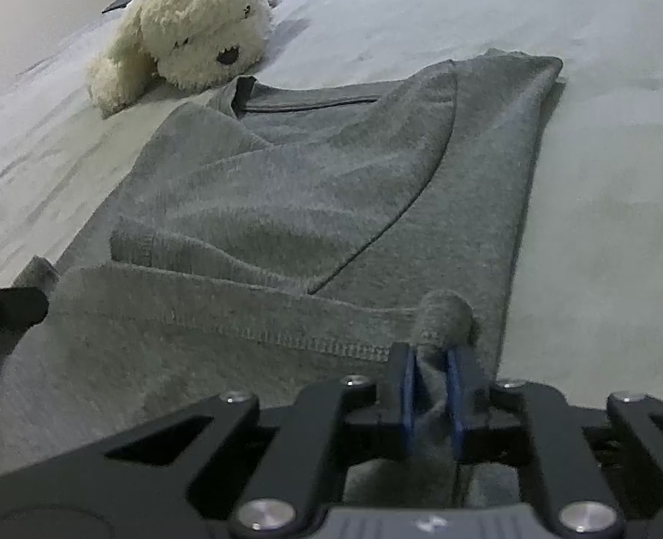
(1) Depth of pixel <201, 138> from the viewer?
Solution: Close to 33.5 centimeters.
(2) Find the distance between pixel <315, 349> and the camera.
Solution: 15.2 centimeters or so.
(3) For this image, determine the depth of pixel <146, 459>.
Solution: That's 7.9 centimeters.
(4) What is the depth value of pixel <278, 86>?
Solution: Approximately 40.5 centimeters.
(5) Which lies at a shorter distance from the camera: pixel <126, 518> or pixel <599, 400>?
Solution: It looks like pixel <126, 518> is nearer.
